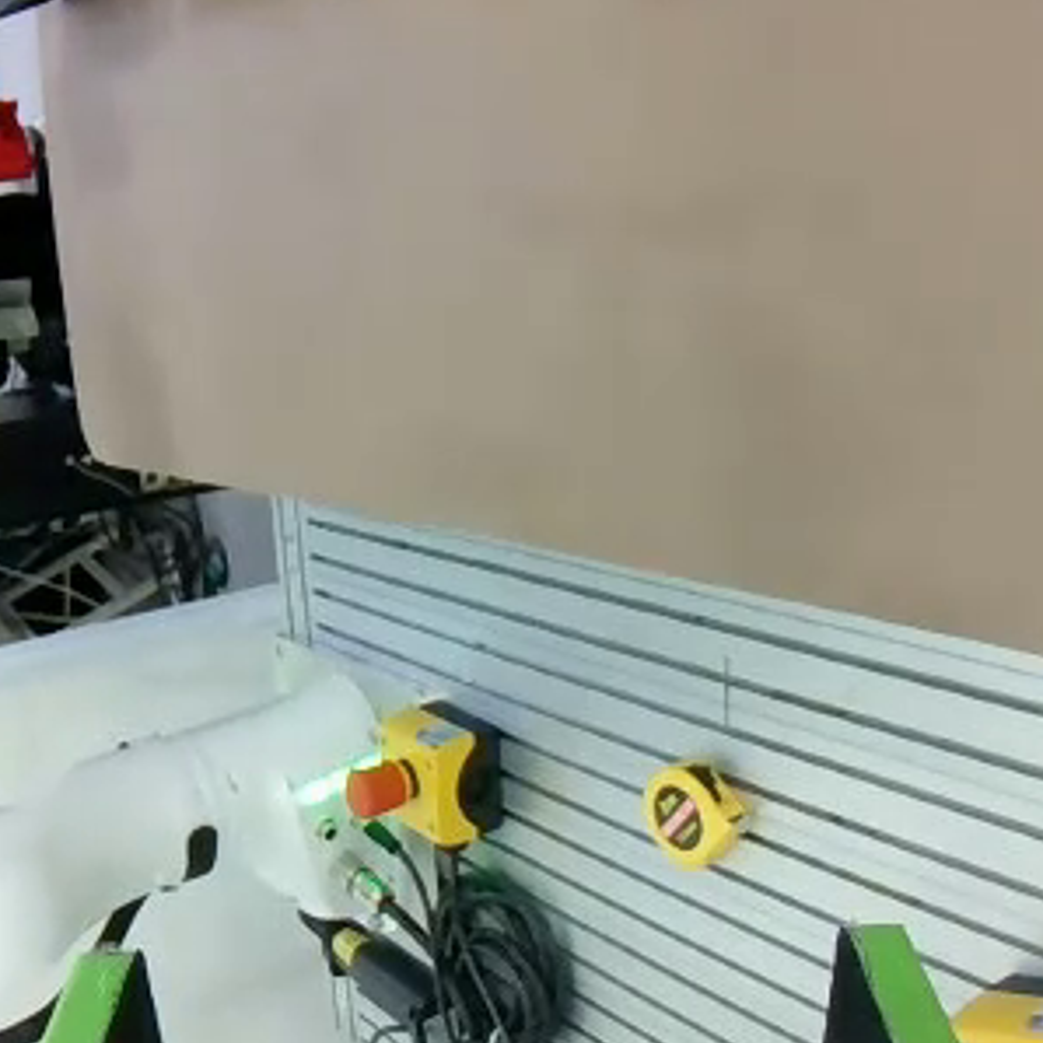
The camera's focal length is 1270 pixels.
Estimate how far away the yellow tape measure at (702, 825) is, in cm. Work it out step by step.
Actual span ≈ 5.9 cm
Opposite edges: (660, 776), (726, 853)
Span in pixels = √((726 - 660)² + (853 - 776)²) = 101 px
Depth = focal length · actual span / span in pixels = 1270 · 5.9 / 101 = 74.2 cm
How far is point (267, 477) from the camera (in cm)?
77.8
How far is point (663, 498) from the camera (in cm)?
50.7
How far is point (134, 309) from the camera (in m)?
0.895
